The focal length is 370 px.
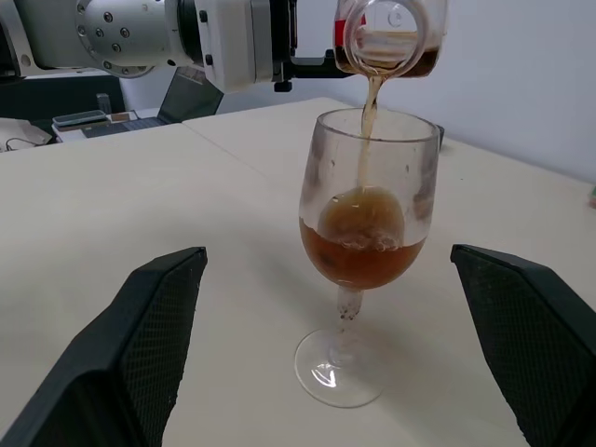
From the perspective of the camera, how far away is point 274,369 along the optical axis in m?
0.260

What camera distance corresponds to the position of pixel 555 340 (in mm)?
64

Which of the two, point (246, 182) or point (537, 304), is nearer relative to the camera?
point (537, 304)

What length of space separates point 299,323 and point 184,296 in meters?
0.222

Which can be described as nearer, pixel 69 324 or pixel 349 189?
pixel 349 189

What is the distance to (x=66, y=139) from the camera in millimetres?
1102

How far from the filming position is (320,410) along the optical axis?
23.5 centimetres

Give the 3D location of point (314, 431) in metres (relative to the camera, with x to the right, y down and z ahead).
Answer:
(0.013, 0.127, 0.223)

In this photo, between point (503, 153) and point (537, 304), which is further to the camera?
point (503, 153)

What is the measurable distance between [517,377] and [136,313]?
7.6 centimetres

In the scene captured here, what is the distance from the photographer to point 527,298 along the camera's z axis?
72mm

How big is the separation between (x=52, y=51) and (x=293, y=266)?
0.251 meters

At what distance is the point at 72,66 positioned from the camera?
24.3 centimetres

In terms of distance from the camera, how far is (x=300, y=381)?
252 millimetres

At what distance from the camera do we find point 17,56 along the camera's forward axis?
233 mm

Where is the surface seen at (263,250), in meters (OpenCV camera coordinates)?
(-0.030, 0.027, 0.378)

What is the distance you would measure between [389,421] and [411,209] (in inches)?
5.51

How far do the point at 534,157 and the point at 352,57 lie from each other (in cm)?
59.5

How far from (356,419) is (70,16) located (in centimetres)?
31.1

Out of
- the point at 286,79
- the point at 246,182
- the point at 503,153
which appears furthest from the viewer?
the point at 503,153

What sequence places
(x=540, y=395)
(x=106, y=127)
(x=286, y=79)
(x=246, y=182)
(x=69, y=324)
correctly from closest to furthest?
(x=540, y=395) → (x=286, y=79) → (x=69, y=324) → (x=246, y=182) → (x=106, y=127)

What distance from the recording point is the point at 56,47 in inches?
9.27

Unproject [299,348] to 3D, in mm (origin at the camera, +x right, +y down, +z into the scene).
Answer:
(5, 93, 275)
